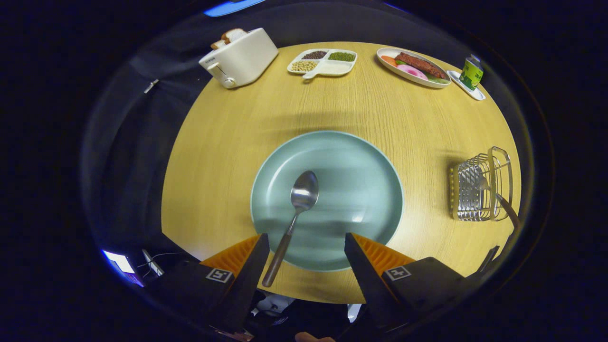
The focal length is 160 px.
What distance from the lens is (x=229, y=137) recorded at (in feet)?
0.94

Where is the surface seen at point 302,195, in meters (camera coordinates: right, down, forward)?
(-0.007, 0.029, 0.208)

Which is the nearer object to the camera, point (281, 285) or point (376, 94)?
point (281, 285)

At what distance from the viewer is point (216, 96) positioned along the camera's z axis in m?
0.36

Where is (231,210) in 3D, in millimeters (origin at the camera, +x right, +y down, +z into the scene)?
(-135, 66, 246)

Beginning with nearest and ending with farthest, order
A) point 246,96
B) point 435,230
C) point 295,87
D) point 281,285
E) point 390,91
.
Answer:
1. point 435,230
2. point 281,285
3. point 390,91
4. point 295,87
5. point 246,96

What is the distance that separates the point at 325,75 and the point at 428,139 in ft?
0.85

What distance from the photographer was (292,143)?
215 millimetres

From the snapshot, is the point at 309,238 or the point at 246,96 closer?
the point at 309,238

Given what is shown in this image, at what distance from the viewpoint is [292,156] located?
0.23 meters

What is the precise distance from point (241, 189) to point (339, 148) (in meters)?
0.18

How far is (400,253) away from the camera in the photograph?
0.09 meters

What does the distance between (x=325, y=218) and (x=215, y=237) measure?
22.2 centimetres

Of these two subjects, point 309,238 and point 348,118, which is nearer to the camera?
point 309,238

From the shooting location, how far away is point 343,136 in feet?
0.67

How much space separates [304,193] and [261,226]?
8.1 centimetres

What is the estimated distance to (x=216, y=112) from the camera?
33.0 centimetres

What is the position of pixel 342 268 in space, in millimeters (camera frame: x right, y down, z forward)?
(44, 132, 161)

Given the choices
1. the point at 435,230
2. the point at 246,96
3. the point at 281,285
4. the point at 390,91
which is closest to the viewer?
the point at 435,230

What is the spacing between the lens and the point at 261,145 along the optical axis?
0.854ft

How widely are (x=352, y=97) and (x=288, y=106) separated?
0.12m

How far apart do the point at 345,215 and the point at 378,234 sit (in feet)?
0.18

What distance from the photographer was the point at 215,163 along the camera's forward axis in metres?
0.28
